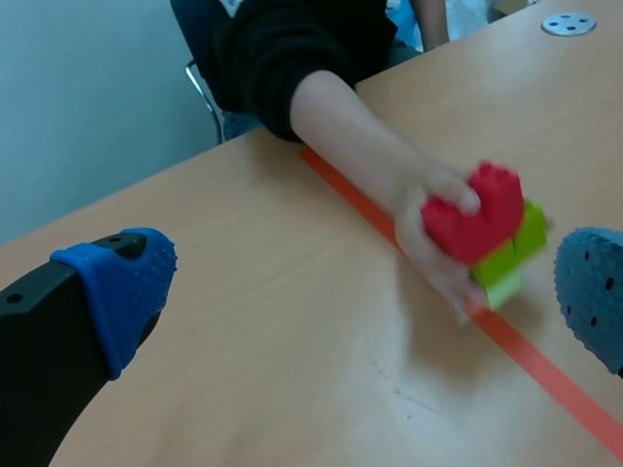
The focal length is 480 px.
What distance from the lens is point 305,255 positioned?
1.589 feet

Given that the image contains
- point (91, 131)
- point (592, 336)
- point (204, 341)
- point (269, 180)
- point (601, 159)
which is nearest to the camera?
point (592, 336)

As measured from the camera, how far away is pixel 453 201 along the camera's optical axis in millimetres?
328

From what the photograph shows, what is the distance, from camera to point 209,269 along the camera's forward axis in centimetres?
49.8

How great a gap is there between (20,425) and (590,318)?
105 mm

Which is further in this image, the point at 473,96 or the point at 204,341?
the point at 473,96

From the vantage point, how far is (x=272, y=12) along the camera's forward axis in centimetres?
55.7

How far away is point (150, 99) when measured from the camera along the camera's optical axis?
103.7cm

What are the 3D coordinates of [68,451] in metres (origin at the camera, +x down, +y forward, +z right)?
(0.172, 0.385, -0.191)

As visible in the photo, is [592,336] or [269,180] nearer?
[592,336]

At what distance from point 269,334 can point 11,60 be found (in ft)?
2.42

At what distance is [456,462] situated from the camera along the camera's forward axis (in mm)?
321

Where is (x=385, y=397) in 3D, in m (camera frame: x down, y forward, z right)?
(0.124, 0.363, 0.056)

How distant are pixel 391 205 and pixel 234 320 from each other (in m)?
0.18

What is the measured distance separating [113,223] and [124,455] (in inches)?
11.65

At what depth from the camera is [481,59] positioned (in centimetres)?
69.9

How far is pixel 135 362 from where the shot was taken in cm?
43.4

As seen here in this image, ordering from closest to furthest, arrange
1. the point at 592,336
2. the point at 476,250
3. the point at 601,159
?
the point at 592,336, the point at 476,250, the point at 601,159

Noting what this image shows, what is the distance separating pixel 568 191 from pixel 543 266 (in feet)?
0.35

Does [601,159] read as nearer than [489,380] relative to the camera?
No

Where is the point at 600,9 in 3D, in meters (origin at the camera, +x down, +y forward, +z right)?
(-0.362, 0.748, 0.465)

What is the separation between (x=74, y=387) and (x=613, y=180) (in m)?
0.52

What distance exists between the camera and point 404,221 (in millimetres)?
372
